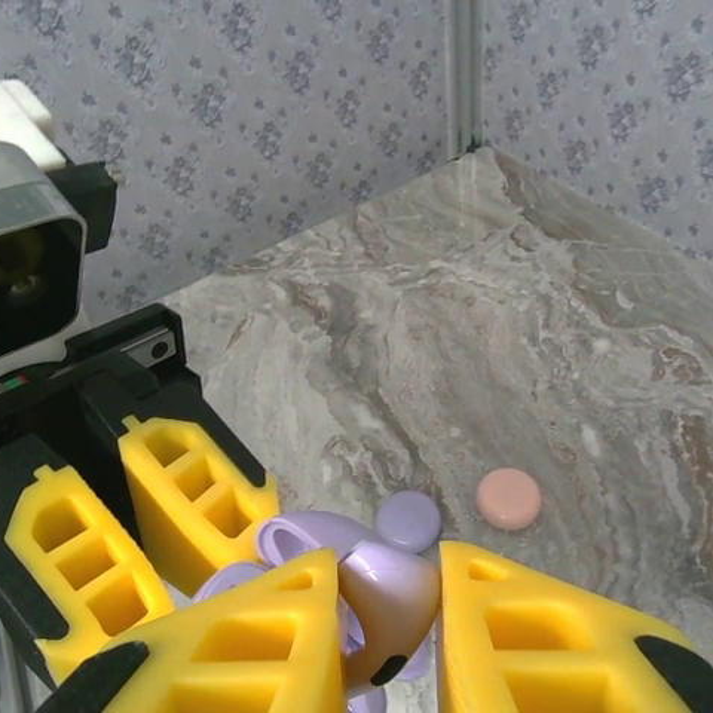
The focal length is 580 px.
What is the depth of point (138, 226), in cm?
68.6
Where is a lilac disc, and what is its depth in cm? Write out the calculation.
Location: (406, 519)
Endpoints: (387, 499), (431, 543)
Span in the image = sqrt((431 - 387)^2 + (543 - 499)^2) = 62 px
True span: about 4.7 cm
Depth = focal length * true span / span in the image = 580 * 4.7 / 62 = 44.0 cm
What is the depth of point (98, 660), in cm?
6.1
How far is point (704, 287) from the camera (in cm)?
59.1
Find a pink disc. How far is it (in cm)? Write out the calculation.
Location: (508, 493)
Endpoints: (477, 499), (541, 499)
Span in the image = 541 - 477 = 64 px
True span: about 4.8 cm
Depth = focal length * true span / span in the image = 580 * 4.8 / 64 = 43.5 cm
